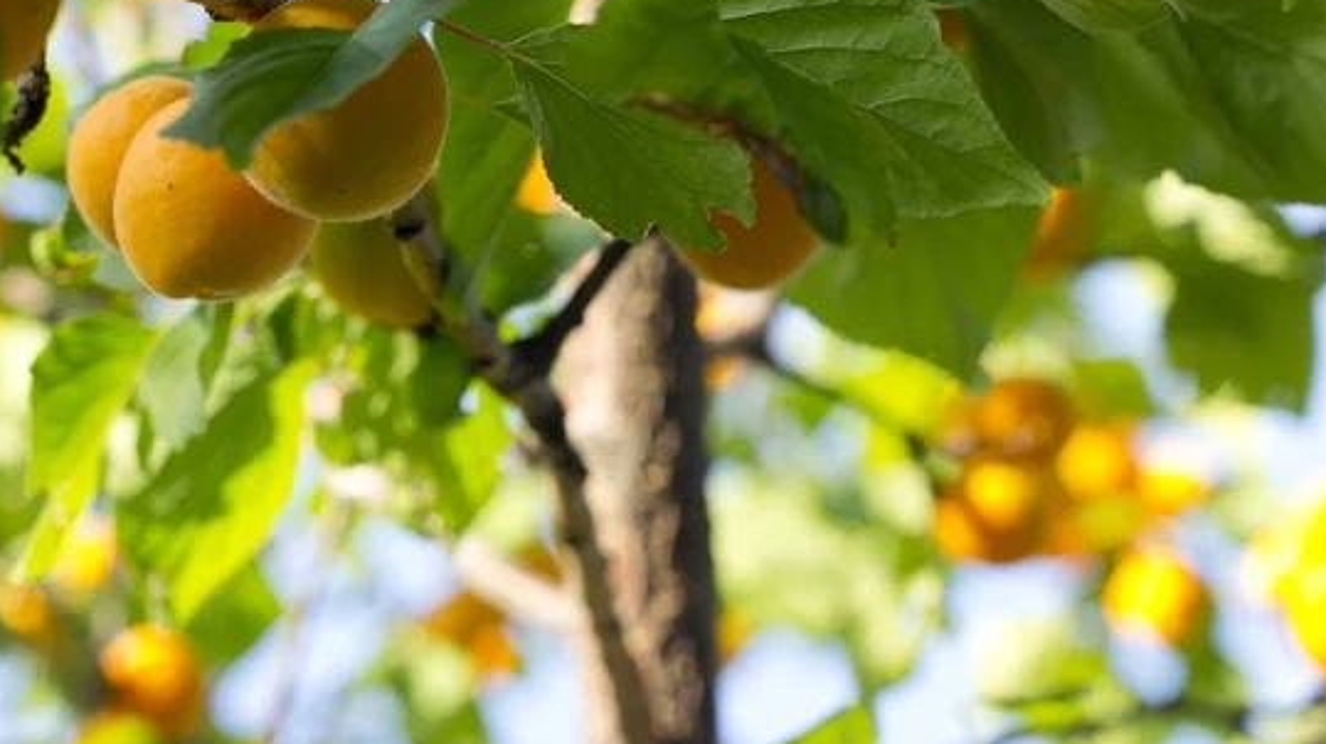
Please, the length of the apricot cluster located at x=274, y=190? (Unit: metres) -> Approx. 0.077 metres
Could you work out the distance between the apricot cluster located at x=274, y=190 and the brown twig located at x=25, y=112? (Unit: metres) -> Approx. 0.081 metres
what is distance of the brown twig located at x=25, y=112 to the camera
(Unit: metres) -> Approx. 0.574 metres
